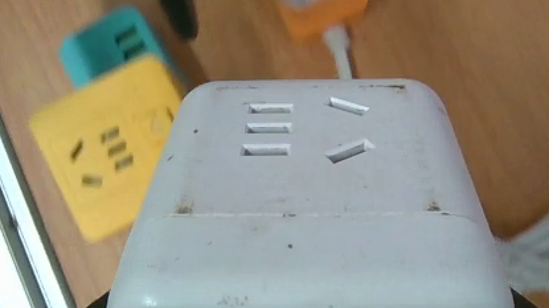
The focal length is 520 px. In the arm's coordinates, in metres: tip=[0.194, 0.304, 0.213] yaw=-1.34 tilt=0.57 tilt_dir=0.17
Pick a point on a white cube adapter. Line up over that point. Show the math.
White cube adapter: pixel (307, 247)
Going straight down, the gripper lands at: (309, 306)
Offset right in the image ≈ -0.001 m
Offset up in the image ≈ 0.014 m
Image right, in the arm's axes = (cos(yaw), sin(yaw)) = (cos(-1.34), sin(-1.34)) = (0.229, -0.973)
Image up, in the arm's axes = (-sin(yaw), cos(yaw)) = (0.973, 0.229)
Move = offset right × image right + offset up × image up = -0.001 × (0.229, -0.973) + 0.014 × (0.973, 0.229) = (0.013, 0.004) m
Target = tip + move = (0.194, 0.304) + (0.013, 0.004) = (0.207, 0.308) m
Length of the move = √(0.013² + 0.004²) = 0.014 m
Lined up already (within 0.02 m)? 0.014 < 0.02, so yes
